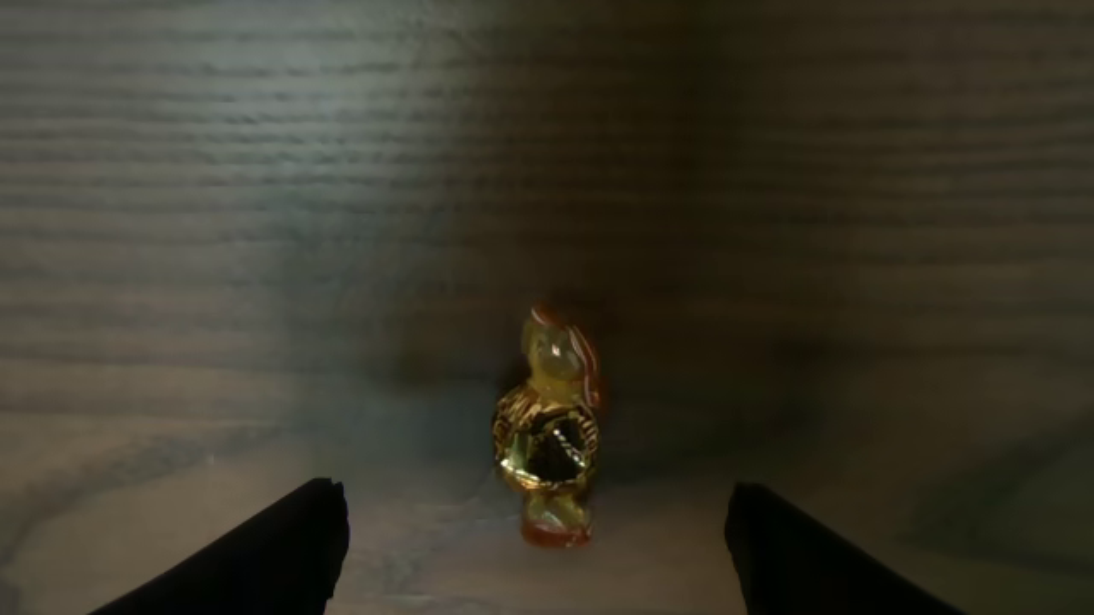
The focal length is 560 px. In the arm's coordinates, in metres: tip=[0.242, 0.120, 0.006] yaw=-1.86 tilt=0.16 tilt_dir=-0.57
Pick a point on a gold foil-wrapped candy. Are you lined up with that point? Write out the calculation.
Gold foil-wrapped candy: at (552, 448)
Where the gripper would land: (544, 451)
Error right in the picture ≈ 0.002 m
Error up in the picture ≈ 0.001 m
Picture right, in the arm's axes = (cos(yaw), sin(yaw)) = (cos(-1.86), sin(-1.86)) = (-0.285, -0.958)
Picture up, in the arm's axes = (-sin(yaw), cos(yaw)) = (0.958, -0.285)
Move = error right × picture right + error up × picture up = 0.002 × (-0.285, -0.958) + 0.001 × (0.958, -0.285) = (0.000, -0.002) m
Goal = tip + move = (0.242, 0.120) + (0.000, -0.002) = (0.242, 0.118) m
Length of the move = √(0.000² + (-0.002)²) = 0.002 m
Lined up (within 0.02 m)? 0.002 < 0.02, so yes
